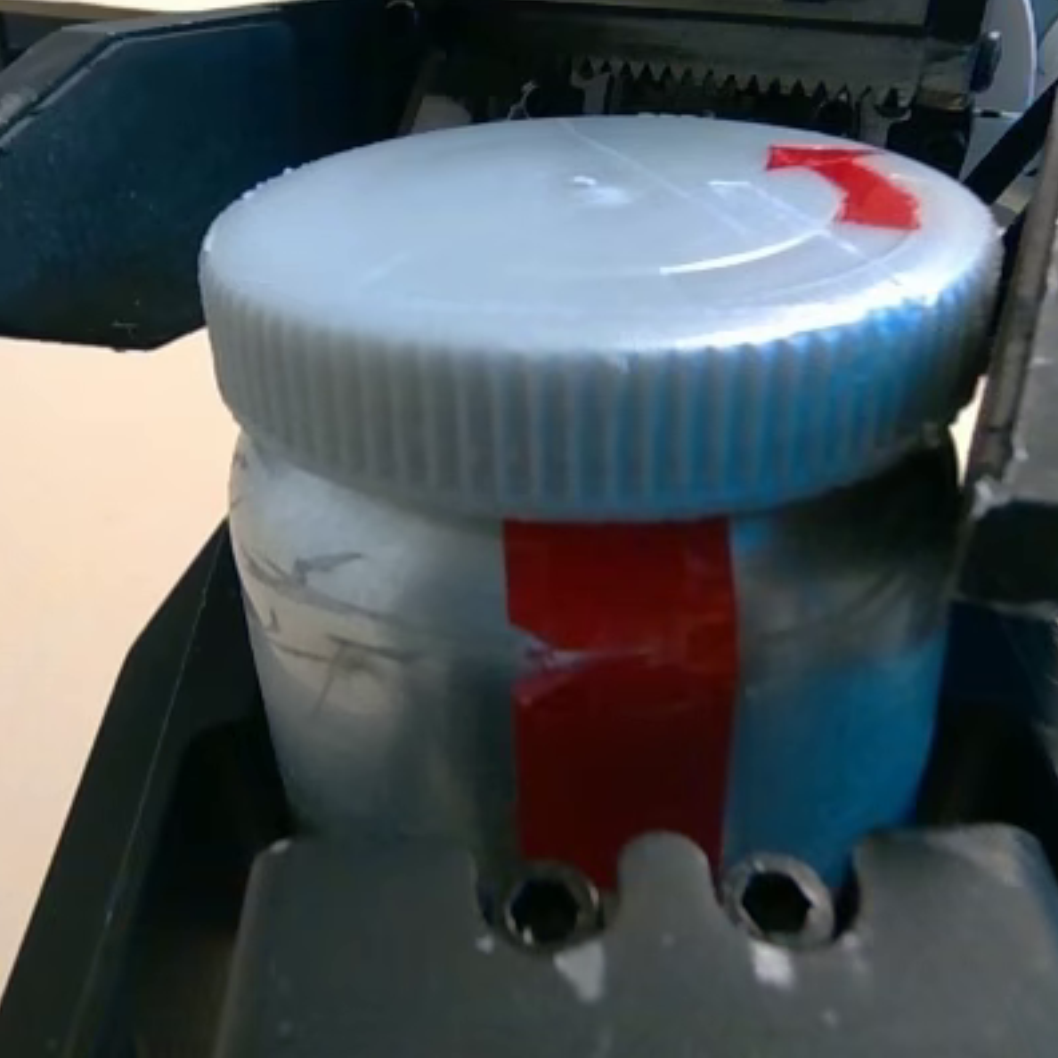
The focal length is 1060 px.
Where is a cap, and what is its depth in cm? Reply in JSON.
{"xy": [645, 316], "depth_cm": 7.2}
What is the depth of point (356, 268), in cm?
8.1
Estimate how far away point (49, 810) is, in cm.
25.2
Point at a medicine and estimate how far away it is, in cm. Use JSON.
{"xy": [591, 396], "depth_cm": 7.0}
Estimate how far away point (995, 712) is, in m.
0.09
